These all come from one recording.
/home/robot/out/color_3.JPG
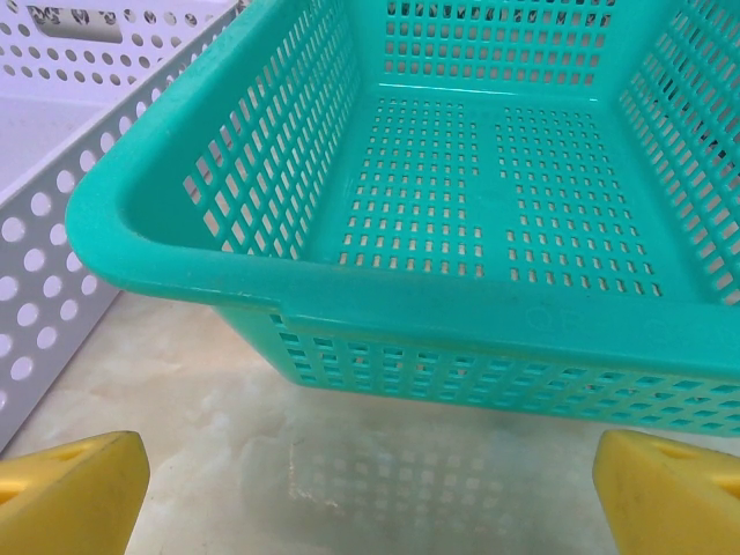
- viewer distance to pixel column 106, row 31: 31.8 cm.
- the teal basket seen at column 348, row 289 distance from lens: 9.3 cm.
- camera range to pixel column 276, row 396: 19.1 cm.
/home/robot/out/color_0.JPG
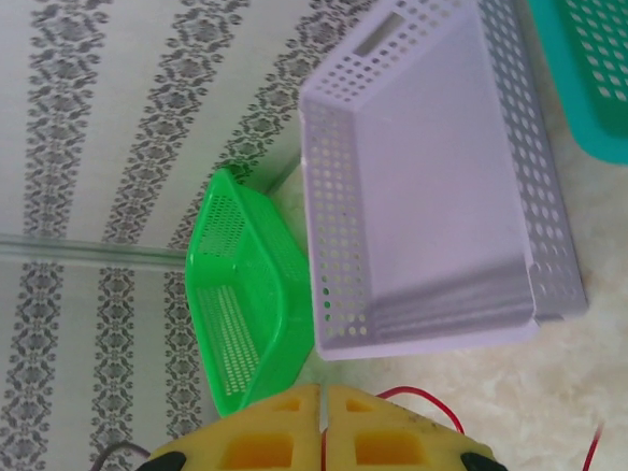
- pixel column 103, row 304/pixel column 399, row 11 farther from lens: Pixel column 103, row 304.
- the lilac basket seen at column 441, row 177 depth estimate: 43.2 cm.
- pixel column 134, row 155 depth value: 68.2 cm.
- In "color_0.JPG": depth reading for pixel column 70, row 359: 79.0 cm.
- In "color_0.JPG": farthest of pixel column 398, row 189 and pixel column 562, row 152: Pixel column 398, row 189.
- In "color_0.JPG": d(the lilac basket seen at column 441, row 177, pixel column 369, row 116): 15.7 cm.
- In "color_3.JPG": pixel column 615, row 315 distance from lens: 8.9 cm.
